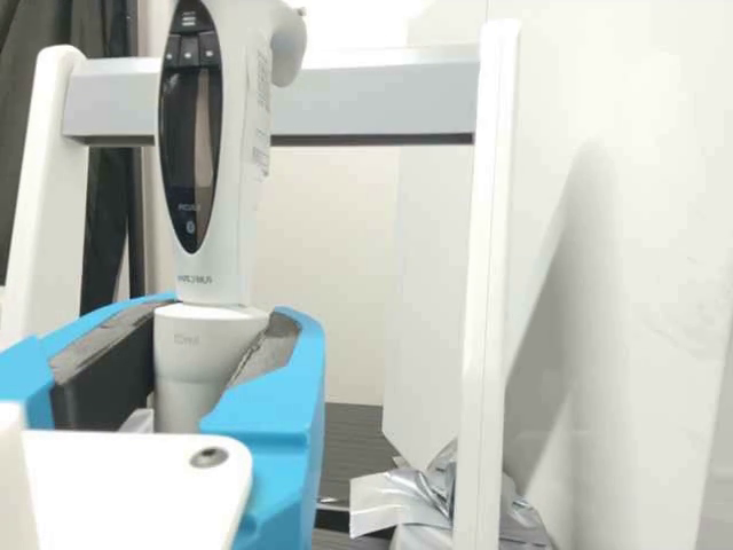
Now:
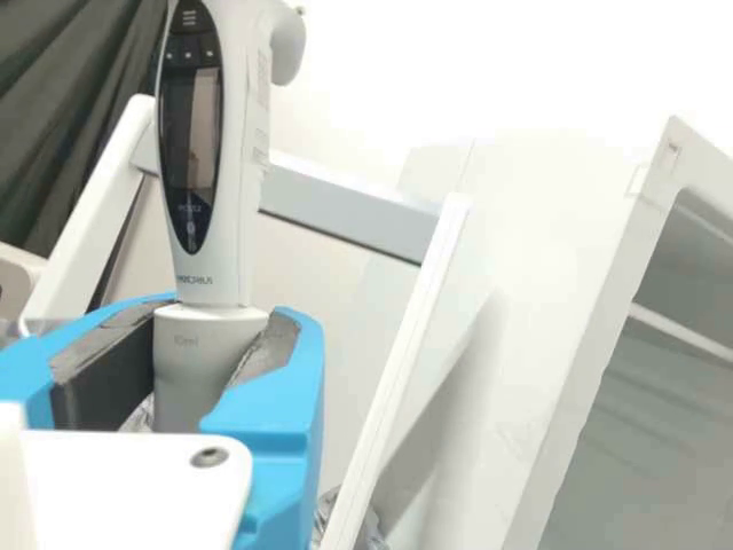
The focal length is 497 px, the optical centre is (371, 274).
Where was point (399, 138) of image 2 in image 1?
[390, 43]
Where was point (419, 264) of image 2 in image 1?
[472, 134]
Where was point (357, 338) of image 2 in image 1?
[414, 272]
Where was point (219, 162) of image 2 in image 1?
moved
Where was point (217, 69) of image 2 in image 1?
moved
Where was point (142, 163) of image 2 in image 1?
[77, 127]
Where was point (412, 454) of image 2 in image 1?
[528, 386]
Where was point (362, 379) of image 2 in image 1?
[434, 316]
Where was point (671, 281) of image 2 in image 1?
out of view
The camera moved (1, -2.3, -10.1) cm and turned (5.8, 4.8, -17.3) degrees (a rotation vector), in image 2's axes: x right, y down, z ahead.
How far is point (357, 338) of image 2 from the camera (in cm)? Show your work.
Same point in image 1: (414, 272)
Lens distortion: small
With the camera's turn undone = (414, 272) rotated by (-5.8, -4.8, 17.3) degrees = (364, 328)
Disparity in y = 328 - 338 = -10 px
Pixels from centre = 328 - 274 = 54 px
Depth = (focal length * move down - pixels from centre * move ahead) / disparity = (497 * (-2.3) - 54 * (-10.1)) / (-10) = (-1143.1 - (-545.4)) / (-10) = -597.7 / (-10) = 59.8 cm
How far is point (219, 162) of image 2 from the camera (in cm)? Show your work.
Same point in image 1: it moved, so can't triangulate
Depth by eye ≈ 11.6 cm
